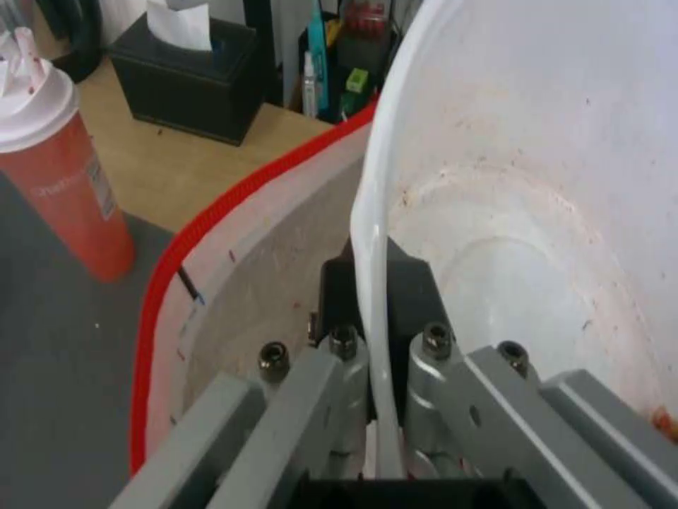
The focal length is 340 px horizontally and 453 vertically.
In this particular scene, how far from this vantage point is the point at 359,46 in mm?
992

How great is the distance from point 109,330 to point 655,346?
1.629 ft

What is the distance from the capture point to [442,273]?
0.607 ft

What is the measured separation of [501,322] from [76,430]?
41.4 cm

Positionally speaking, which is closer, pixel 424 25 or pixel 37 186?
pixel 424 25

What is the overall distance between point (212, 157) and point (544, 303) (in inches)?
20.27

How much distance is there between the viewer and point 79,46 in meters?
0.606

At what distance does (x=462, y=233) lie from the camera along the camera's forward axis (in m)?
0.186

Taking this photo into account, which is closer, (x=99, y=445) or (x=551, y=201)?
(x=551, y=201)

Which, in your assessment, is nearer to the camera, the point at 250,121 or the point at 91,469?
the point at 91,469

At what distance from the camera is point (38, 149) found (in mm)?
306

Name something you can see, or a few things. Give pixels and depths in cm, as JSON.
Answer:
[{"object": "deep white bowl", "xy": [537, 213], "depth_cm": 18.7}]

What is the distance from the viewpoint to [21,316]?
41.0 centimetres

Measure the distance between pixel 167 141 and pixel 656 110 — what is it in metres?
0.610

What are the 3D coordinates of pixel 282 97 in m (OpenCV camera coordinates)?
(-0.152, -0.310, 0.897)

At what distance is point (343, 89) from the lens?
989 millimetres

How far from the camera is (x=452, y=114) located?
170 millimetres

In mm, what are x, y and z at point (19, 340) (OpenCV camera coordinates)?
(-373, 74, 395)
